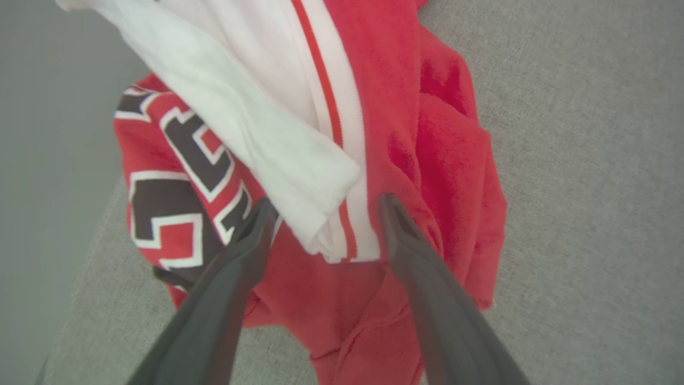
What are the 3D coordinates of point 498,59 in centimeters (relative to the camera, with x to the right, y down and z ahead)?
(10.4, -8.2, 16.7)

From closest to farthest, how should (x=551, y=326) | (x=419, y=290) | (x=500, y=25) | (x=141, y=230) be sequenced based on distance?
1. (x=419, y=290)
2. (x=141, y=230)
3. (x=551, y=326)
4. (x=500, y=25)

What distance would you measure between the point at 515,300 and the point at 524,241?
0.112 ft

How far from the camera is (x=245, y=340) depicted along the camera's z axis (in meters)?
0.152

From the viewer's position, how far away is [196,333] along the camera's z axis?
0.187 ft

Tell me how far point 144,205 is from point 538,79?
22.6 centimetres

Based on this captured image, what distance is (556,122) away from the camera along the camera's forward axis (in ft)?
0.527

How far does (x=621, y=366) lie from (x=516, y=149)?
5.66 inches

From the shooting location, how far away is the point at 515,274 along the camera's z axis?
14.8 cm

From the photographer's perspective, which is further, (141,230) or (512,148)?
(512,148)

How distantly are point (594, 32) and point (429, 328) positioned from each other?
0.787ft

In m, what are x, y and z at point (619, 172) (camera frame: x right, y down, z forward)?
(0.176, -0.007, 0.156)

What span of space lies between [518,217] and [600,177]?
0.061m

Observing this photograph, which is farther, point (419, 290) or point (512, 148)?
point (512, 148)

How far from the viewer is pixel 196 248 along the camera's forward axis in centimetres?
9.7

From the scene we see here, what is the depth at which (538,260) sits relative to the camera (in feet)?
0.489

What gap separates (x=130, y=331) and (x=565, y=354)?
26.4 centimetres

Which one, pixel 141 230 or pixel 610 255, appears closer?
pixel 141 230

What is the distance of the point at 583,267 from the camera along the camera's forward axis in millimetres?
148

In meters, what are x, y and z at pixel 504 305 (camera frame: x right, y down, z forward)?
(0.094, 0.069, 0.146)

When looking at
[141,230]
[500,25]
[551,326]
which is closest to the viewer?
[141,230]

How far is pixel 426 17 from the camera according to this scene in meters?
0.172

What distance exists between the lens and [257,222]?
0.088 metres
